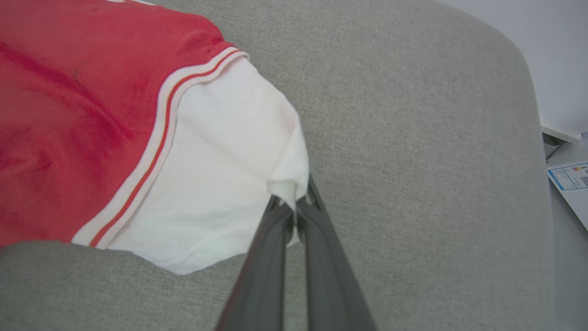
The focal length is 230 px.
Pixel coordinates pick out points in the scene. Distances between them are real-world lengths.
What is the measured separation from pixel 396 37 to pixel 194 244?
0.863 ft

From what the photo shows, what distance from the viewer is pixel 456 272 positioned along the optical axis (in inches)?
6.61

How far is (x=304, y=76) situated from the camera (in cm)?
19.3

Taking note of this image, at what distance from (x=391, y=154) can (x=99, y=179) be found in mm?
215

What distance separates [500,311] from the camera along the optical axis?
16.6cm

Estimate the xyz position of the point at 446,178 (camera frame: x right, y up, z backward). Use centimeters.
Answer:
(13.1, -1.4, -18.8)

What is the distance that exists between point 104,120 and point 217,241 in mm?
116

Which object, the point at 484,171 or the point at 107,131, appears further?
the point at 484,171

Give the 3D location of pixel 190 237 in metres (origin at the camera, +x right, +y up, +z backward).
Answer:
(-0.065, -0.048, -0.140)

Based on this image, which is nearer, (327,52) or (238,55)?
(238,55)

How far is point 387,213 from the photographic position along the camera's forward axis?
0.565ft

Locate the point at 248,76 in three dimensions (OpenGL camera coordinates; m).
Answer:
(-0.033, 0.063, -0.164)

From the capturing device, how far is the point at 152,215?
0.463ft

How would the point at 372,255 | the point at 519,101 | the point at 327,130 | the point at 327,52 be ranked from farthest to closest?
the point at 519,101
the point at 327,52
the point at 327,130
the point at 372,255

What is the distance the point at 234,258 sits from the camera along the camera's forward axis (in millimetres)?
150

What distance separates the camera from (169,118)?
0.155 m

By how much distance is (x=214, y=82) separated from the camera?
16.2 cm

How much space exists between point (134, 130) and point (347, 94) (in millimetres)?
168

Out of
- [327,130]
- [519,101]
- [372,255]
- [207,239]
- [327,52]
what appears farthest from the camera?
[519,101]

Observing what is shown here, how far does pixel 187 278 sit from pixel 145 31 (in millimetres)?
183

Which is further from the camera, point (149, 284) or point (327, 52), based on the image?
point (327, 52)

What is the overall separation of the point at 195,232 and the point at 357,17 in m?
0.249

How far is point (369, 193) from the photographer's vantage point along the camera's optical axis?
17.5cm
